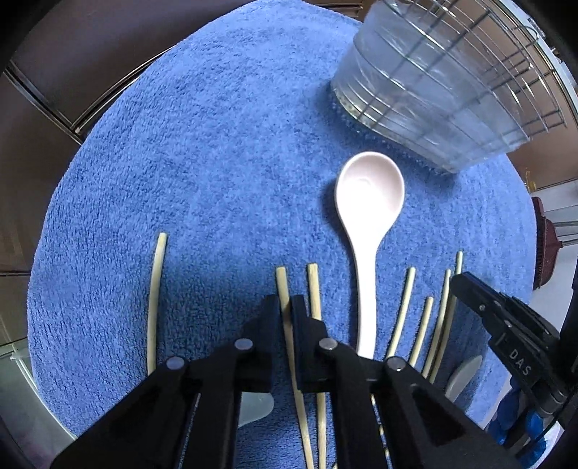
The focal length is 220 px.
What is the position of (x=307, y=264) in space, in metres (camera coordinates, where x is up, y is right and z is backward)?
(-0.012, 0.012, -0.121)

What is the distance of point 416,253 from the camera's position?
5.30 inches

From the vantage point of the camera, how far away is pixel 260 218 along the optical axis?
118 mm

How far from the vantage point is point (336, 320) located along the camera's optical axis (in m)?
0.122

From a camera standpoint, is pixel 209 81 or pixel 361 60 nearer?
pixel 361 60

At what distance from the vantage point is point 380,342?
0.411ft

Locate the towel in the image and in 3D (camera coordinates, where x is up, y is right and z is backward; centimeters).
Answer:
(217,144), at (5.8, -4.1, -11.8)

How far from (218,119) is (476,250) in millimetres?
237

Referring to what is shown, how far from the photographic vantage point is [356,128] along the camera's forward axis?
0.135 metres

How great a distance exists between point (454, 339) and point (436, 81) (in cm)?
19.6

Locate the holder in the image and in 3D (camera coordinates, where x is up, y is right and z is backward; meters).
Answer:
(444, 90), at (0.082, 0.086, -0.074)

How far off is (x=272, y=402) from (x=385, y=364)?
8.3 cm

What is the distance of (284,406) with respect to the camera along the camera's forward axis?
114mm

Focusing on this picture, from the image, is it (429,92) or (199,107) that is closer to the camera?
(429,92)

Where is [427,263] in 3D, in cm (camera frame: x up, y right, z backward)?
(-1.5, 10.2, -13.6)

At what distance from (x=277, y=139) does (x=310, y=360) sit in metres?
0.119

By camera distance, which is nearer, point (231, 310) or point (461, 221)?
point (231, 310)

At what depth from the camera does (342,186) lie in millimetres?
110

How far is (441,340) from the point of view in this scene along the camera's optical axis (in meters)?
0.137

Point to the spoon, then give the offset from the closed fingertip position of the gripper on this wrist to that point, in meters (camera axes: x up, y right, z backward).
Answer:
(365, 202), offset (0.057, 0.044, 0.016)
